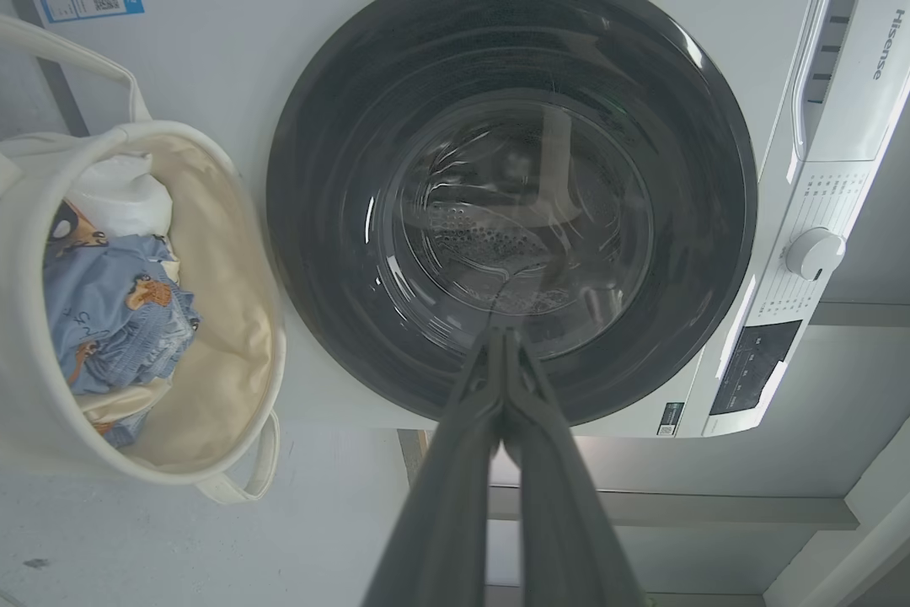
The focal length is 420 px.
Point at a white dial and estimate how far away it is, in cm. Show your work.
Pixel: (812, 252)
Endpoints: (802, 277), (828, 229)
Size in the image = √((828 - 802)² + (277 - 229)²) = 55 px
True size ≈ 5.5 cm
Depth = focal length · true size / size in the image = 420 · 5.5 / 55 = 42.0 cm
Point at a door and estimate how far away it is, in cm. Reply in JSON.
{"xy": [514, 212], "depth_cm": 48.5}
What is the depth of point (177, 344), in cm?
35.1
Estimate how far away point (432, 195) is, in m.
0.476
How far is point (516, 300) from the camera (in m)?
0.531
